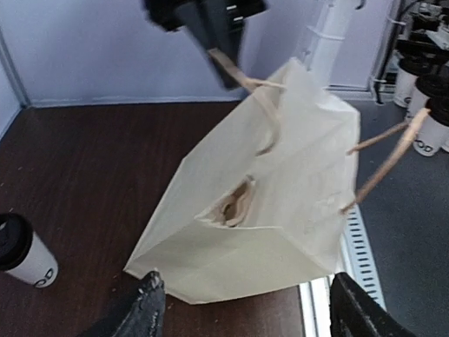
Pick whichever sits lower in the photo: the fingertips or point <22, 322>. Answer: point <22, 322>
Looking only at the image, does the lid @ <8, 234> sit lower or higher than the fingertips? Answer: higher
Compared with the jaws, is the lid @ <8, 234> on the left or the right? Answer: left
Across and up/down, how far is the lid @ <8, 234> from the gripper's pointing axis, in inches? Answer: left 12.6, down 6.0
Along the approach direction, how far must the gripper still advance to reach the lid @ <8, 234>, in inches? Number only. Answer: 5.6
